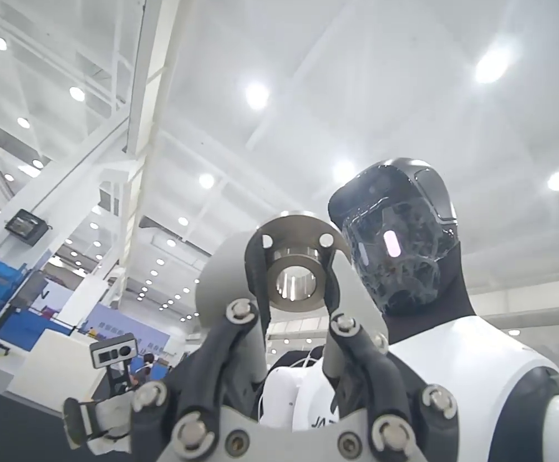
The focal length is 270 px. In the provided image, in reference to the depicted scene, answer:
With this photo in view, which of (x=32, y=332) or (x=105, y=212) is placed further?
(x=105, y=212)

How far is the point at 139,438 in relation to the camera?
6.0 centimetres

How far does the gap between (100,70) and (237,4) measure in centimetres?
238.1

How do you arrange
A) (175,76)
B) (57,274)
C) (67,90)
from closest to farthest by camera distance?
1. (175,76)
2. (67,90)
3. (57,274)

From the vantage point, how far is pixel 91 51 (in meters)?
3.73

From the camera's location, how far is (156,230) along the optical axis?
652.2cm

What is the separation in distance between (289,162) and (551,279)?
4.75m

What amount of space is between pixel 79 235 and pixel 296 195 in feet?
17.06

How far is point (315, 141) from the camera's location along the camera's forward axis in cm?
387.5

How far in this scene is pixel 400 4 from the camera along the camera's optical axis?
2.60m

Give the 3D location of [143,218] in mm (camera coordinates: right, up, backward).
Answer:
(-3129, 285, -6272)

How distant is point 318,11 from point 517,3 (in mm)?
1873

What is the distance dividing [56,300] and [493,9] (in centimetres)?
796.5

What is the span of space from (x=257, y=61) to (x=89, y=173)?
3.34m

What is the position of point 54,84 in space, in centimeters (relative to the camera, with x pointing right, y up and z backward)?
(-355.6, 231.9, -429.7)

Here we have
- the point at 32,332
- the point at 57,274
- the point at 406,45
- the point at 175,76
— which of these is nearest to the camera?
the point at 406,45

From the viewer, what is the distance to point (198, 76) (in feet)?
12.17

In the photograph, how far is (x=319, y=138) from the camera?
382.9 cm

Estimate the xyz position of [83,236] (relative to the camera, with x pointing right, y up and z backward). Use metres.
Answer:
(-4.523, -0.115, -6.189)

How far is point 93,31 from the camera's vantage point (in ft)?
11.57

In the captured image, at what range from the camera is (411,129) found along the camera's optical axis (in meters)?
3.37

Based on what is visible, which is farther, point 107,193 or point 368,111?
point 107,193
